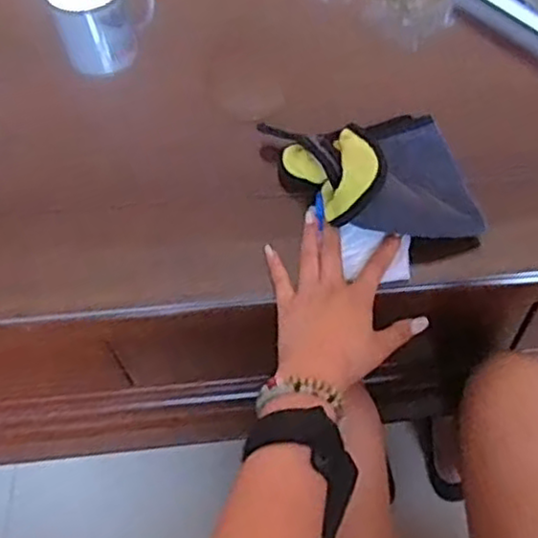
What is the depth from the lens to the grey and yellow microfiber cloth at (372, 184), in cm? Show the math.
Edges: (258, 127), (484, 229)
True size parallel to the image plane ≈ 21.5 cm
Size in the image = √((484 - 258)² + (229 - 127)²) = 248 px
Focal length ≈ 690 px
Depth = focal length · true size / size in the image = 690 · 21.5 / 248 = 59.8 cm
